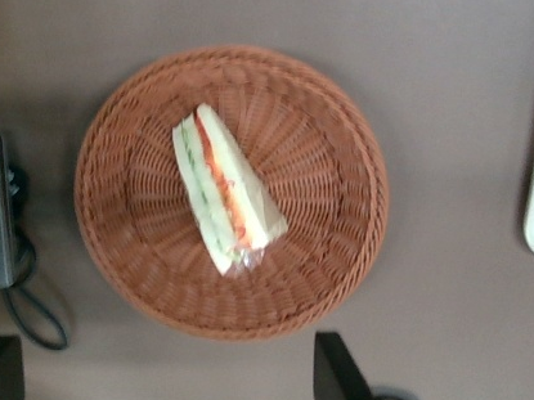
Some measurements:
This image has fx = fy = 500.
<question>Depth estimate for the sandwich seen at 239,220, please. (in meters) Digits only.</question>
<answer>0.405</answer>
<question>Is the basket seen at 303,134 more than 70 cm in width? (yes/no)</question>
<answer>no</answer>
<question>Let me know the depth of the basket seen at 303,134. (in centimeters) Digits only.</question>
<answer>48.1</answer>
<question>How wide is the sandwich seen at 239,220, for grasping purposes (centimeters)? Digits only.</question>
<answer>6.3</answer>
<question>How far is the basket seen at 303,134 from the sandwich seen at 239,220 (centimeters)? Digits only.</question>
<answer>12.4</answer>
